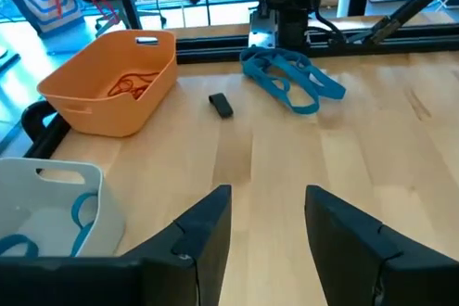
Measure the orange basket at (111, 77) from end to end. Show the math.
True size ≈ 21.6 cm
Opposite edges: (67, 123), (175, 40)
Size in pixels = √((175 − 67)² + (123 − 40)²) = 136 px
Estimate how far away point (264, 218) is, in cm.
31.9
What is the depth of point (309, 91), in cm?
46.1
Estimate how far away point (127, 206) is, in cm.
34.7
